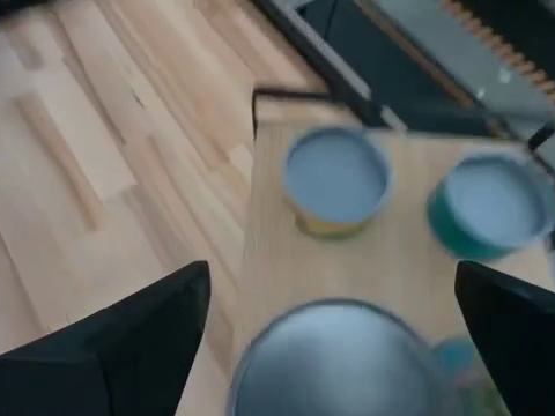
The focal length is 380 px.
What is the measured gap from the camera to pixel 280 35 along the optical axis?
1.671 feet

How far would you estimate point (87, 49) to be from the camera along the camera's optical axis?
493 mm

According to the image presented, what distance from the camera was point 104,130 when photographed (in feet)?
1.45

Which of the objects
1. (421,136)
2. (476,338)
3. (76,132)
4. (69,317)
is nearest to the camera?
(476,338)

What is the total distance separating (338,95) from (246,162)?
0.475 feet

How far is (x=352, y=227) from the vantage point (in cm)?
21.4

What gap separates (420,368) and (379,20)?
1.91 meters

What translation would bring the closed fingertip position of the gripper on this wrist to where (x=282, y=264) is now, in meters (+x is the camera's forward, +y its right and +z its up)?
(0.121, -0.015, -0.015)

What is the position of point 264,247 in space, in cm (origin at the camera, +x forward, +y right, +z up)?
(23.3, -0.8, -2.5)

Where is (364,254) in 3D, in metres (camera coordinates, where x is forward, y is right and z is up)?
(0.232, 0.055, -0.029)

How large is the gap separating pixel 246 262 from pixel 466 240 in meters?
0.13

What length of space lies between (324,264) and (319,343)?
11.2 cm

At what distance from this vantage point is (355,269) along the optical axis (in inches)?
8.97

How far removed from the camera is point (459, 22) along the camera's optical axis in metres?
1.70

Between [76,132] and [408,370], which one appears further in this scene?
[76,132]

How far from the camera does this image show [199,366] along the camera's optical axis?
33.9 cm

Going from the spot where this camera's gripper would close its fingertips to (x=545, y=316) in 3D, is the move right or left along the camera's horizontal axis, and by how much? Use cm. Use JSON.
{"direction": "right", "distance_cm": 3.4}

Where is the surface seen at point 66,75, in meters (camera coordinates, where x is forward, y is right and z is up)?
(0.474, -0.254, 0.160)

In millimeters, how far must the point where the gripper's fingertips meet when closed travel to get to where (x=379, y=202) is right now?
111

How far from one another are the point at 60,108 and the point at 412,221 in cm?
41.8

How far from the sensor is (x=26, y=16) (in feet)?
1.68

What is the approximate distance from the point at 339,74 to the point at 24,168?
1.214 ft

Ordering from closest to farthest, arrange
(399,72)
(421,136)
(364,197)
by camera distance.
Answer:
(364,197)
(421,136)
(399,72)

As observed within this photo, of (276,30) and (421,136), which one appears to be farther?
(276,30)

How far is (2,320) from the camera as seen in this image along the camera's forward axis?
35.5 centimetres

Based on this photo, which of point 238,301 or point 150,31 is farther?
point 150,31

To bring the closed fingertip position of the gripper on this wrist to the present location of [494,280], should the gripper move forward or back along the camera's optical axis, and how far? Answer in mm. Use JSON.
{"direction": "back", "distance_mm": 21}
